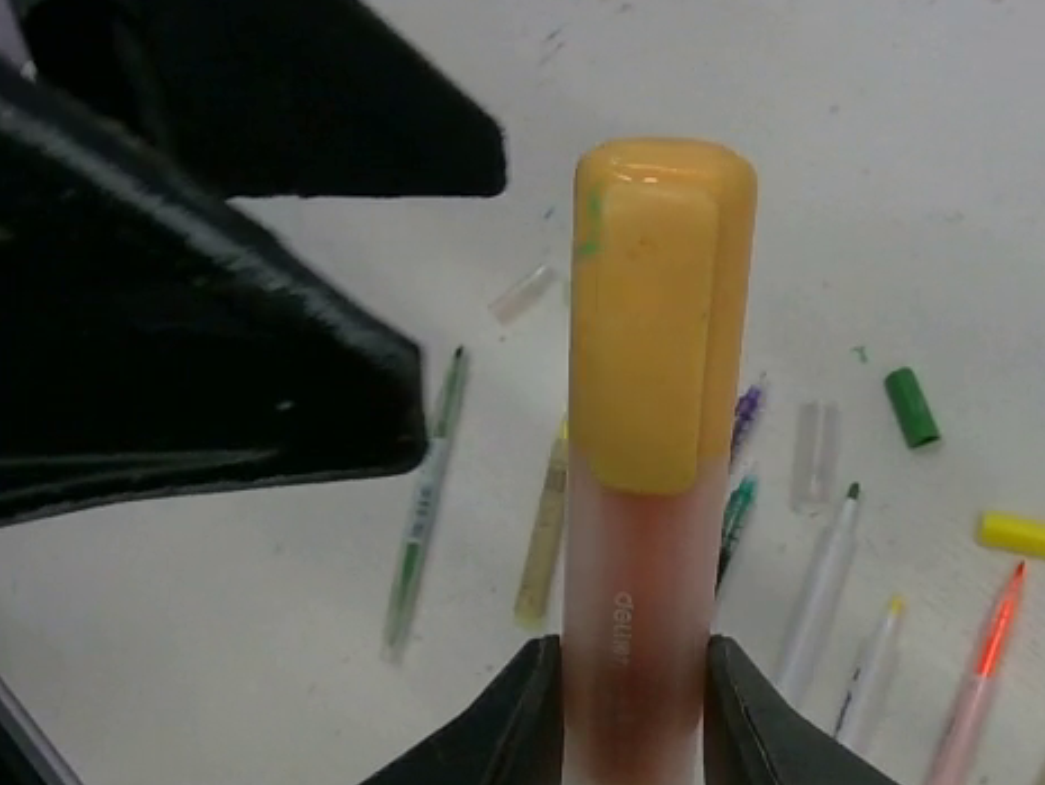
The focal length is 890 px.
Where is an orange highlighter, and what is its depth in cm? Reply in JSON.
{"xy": [664, 210], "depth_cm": 10.4}
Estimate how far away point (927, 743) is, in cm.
32.5
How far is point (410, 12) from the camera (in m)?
0.457
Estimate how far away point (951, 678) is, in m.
0.327
